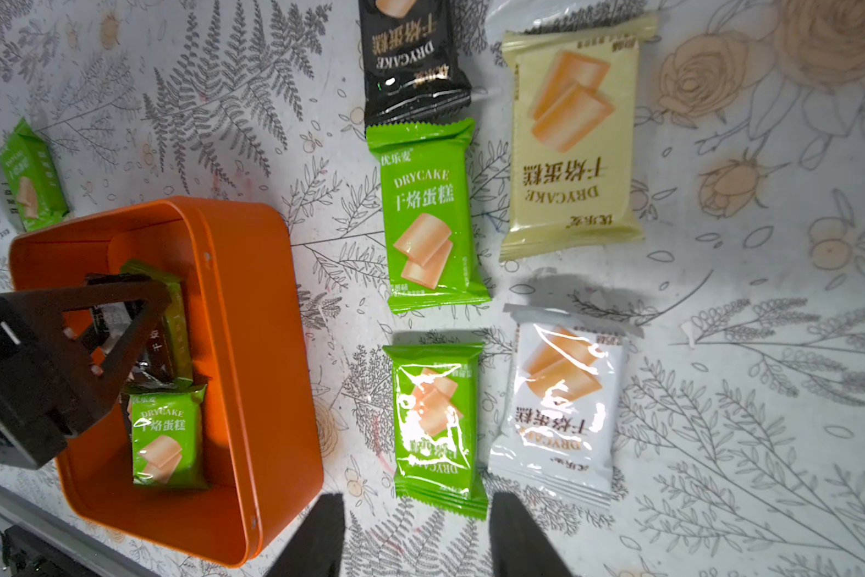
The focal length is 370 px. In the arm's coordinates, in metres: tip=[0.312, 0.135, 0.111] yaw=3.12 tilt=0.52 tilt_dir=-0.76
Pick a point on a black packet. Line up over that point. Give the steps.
Black packet: pixel (416, 81)
Spot straight below the gripper: (494, 388)
Error right in the picture ≈ -0.034 m
Error up in the picture ≈ 0.130 m
Picture right, in the arm's axes = (cos(yaw), sin(yaw)) = (cos(3.12), sin(3.12)) = (-1.000, 0.022)
Picture up, in the arm's axes = (-sin(yaw), cos(yaw)) = (-0.022, -1.000)
Move = error right × picture right + error up × picture up = -0.034 × (-1.000, 0.022) + 0.130 × (-0.022, -1.000) = (0.031, -0.131) m
Target = tip + move = (0.312, 0.135) + (0.031, -0.131) = (0.343, 0.004) m
Length of the move = √(0.031² + (-0.131)²) = 0.135 m
Lined up already (within 0.02 m)? 0.135 ≥ 0.02, so no
